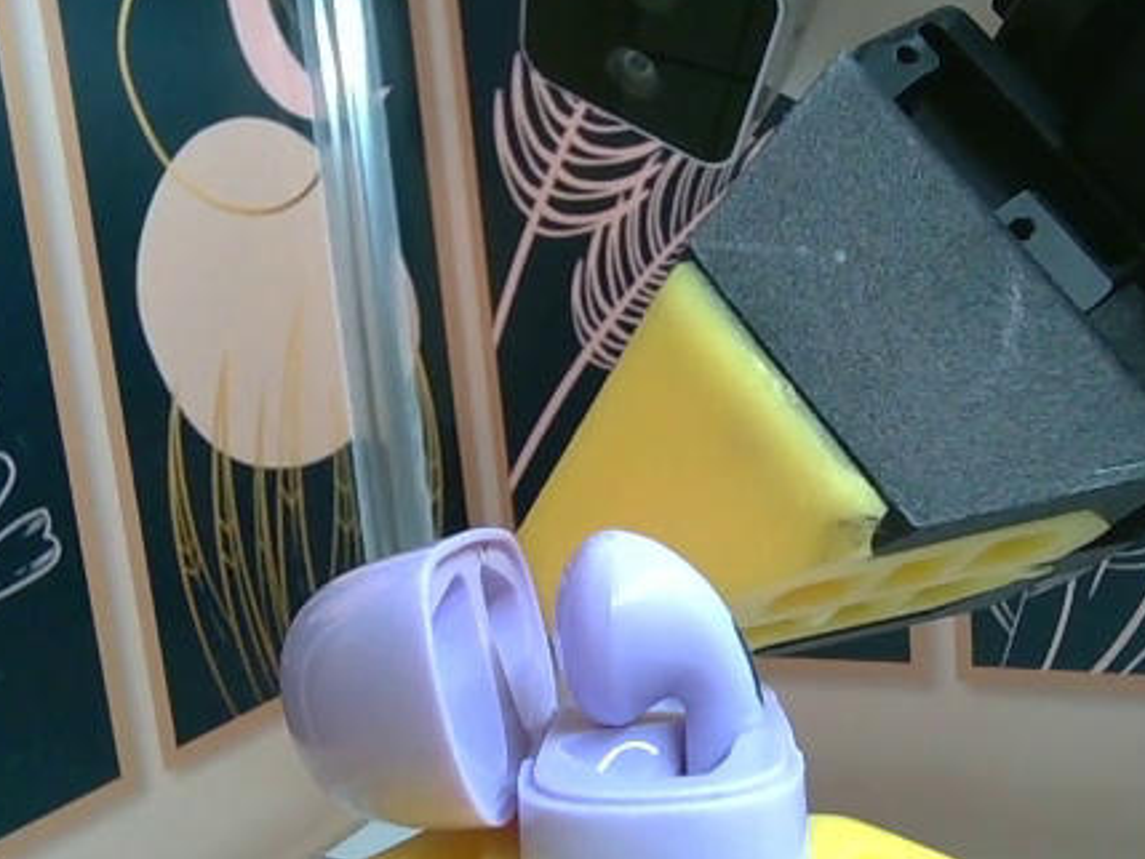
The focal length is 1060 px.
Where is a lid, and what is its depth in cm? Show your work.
Location: (415, 662)
Edges: (386, 561), (456, 824)
Span in pixels = √((456 − 386)² + (824 − 561)²) = 272 px
Actual span ≈ 2.0 cm
Depth = focal length × actual span ÷ span in pixels = 1060 × 2.0 ÷ 272 = 7.8 cm
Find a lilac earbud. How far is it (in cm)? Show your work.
Location: (647, 630)
Edges: (567, 568), (737, 738)
Span in pixels = √((737 − 567)² + (738 − 568)²) = 240 px
Actual span ≈ 1.7 cm
Depth = focal length × actual span ÷ span in pixels = 1060 × 1.7 ÷ 240 = 7.5 cm
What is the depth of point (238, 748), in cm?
72.9
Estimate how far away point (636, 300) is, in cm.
77.1
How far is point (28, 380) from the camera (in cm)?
59.1
